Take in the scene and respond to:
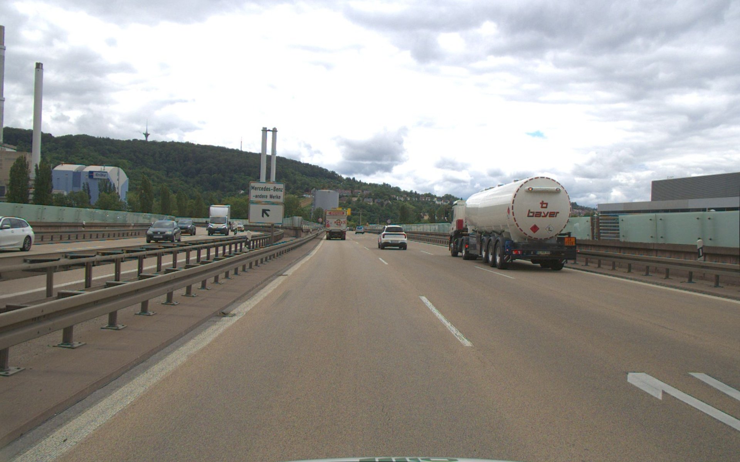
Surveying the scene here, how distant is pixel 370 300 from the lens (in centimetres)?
1316

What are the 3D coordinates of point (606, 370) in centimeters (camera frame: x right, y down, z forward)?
(256, 152, 691)

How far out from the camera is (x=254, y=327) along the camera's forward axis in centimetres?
951

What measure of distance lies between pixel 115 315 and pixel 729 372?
302 inches

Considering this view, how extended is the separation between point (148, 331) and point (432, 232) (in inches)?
2618

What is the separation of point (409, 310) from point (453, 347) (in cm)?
371

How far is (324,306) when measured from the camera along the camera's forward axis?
12.2 m

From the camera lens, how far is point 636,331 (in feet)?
31.5

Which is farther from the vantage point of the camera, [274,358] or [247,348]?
[247,348]

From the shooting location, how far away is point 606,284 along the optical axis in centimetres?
1768

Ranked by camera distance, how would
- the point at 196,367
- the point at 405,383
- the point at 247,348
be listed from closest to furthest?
the point at 405,383, the point at 196,367, the point at 247,348

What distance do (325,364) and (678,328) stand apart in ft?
20.4

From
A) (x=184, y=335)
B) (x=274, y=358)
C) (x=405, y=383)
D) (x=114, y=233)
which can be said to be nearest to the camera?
(x=405, y=383)

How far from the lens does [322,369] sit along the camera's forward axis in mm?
6804

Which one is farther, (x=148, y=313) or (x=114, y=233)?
(x=114, y=233)

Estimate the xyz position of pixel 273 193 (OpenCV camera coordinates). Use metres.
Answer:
(-4.74, -1.51, 28.82)

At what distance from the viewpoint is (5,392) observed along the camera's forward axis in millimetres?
5219

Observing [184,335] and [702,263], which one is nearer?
[184,335]

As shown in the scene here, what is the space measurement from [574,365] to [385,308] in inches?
207

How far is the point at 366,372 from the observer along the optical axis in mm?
6754

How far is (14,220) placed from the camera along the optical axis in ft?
86.5

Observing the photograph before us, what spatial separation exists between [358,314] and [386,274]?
8821mm

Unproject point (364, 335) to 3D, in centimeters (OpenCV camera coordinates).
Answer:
(-16, 150, 909)
